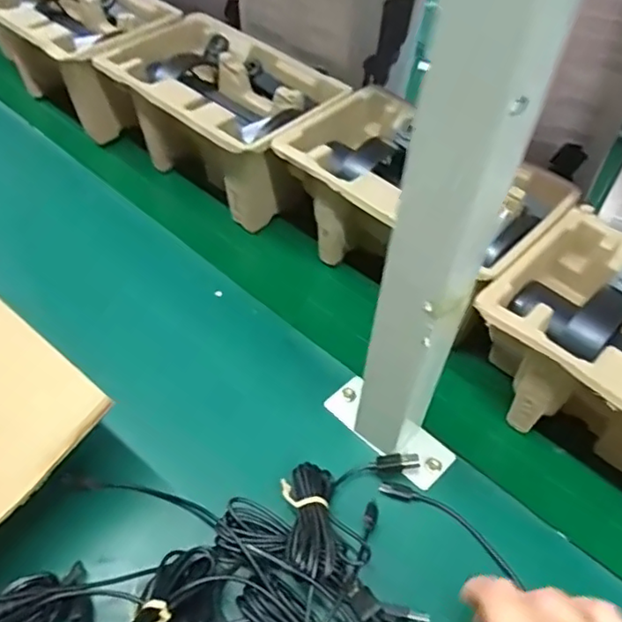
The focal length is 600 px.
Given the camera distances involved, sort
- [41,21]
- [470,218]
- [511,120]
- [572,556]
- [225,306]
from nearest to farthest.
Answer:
[511,120] → [470,218] → [572,556] → [225,306] → [41,21]

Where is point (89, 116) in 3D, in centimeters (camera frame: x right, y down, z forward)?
(-23.8, -20.8, 64.6)

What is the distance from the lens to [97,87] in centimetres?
63.0

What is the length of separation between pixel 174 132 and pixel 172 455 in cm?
33.2

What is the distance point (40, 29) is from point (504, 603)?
658 millimetres

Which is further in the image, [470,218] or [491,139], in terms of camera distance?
[470,218]

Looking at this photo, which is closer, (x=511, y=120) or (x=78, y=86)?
(x=511, y=120)

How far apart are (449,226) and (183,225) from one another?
431mm

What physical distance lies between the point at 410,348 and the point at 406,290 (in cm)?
4.2

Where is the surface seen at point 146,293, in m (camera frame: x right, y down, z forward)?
(-0.158, -0.016, 0.575)

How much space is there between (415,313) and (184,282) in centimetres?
29.0

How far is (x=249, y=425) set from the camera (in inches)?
20.81

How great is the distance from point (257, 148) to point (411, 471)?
0.964ft

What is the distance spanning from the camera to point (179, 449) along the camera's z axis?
506mm

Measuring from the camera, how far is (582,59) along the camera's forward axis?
1.656ft

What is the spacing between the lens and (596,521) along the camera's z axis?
45.5 cm

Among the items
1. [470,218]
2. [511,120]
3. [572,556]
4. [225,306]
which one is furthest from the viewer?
[225,306]

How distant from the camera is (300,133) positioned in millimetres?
527

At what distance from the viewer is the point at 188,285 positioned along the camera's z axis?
1.805 feet

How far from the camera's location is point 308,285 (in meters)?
0.575

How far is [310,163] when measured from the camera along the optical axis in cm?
49.6

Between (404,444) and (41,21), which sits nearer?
(404,444)

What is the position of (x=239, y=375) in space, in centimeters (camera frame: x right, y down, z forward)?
(-6.4, 5.8, 53.1)
